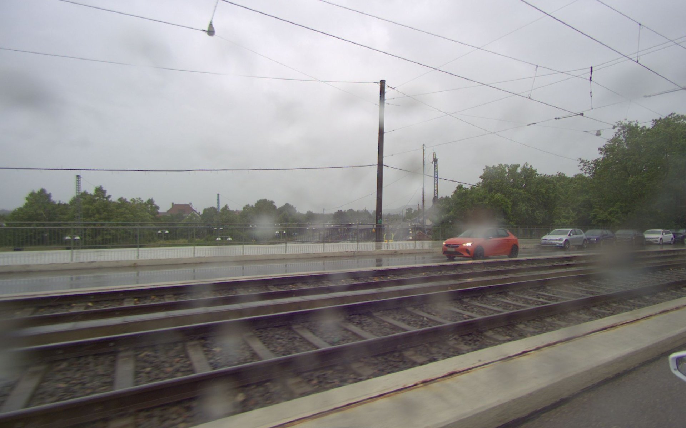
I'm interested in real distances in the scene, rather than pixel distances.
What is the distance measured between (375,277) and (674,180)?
5292 cm

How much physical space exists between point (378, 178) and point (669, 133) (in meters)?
43.2

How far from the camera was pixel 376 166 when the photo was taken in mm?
25413

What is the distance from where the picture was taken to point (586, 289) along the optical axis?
23.8ft

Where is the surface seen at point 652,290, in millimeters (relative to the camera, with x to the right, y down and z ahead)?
(6206, 1450, 7123)

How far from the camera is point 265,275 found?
8.58m

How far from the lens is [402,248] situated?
20.1 metres

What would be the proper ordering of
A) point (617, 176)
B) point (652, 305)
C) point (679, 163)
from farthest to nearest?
point (617, 176), point (679, 163), point (652, 305)

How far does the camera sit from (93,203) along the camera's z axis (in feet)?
224

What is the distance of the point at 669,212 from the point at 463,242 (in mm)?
60705

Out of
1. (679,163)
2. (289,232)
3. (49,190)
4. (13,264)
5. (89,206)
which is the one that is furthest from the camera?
(49,190)

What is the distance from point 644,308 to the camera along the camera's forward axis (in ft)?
17.6

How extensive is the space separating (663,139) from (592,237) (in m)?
27.8

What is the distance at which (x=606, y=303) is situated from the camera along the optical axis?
19.6 feet

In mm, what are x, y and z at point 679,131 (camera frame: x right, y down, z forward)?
(43741, -10763, 46074)

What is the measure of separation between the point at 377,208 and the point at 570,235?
1427cm

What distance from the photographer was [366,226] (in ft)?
80.5

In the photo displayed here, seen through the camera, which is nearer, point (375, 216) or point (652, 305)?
point (652, 305)

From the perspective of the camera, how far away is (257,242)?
19888 millimetres

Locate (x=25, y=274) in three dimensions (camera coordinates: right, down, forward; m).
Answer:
(-10.70, 1.88, 11.77)

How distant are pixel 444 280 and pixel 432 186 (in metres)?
45.0

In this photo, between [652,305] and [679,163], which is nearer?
[652,305]

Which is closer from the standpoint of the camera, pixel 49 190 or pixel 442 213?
pixel 442 213
